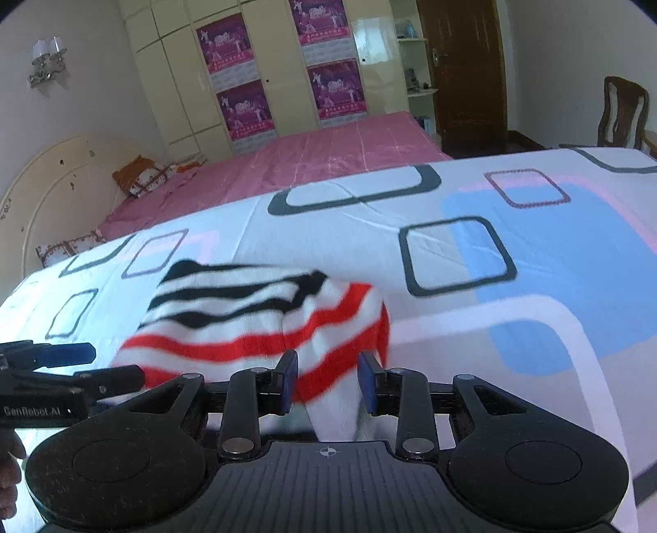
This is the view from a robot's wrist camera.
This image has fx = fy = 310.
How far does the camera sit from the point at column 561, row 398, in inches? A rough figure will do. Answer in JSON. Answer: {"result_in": 6}
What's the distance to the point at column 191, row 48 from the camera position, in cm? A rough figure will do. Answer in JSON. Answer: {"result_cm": 164}
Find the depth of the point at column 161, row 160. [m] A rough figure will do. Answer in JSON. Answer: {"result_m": 2.05}
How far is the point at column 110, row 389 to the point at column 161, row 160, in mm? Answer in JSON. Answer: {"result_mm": 2483}
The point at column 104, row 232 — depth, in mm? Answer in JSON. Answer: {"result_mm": 1272}
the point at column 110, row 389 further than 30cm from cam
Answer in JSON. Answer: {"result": false}
